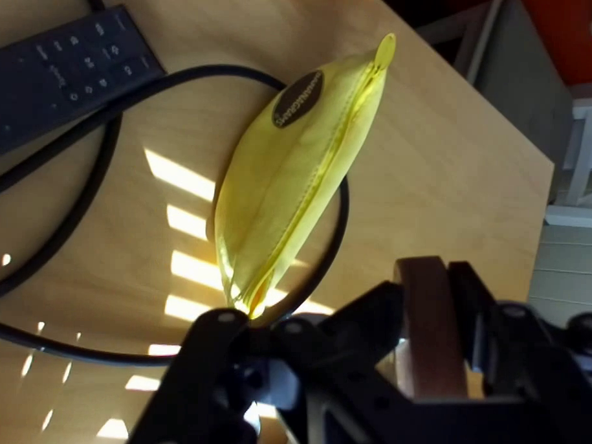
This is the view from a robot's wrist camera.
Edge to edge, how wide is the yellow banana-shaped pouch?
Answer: 8.0 centimeters
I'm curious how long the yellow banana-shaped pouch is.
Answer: 18.5 centimeters
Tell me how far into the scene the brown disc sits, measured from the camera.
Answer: 14.6 centimeters
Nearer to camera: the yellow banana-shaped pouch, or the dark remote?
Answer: the dark remote
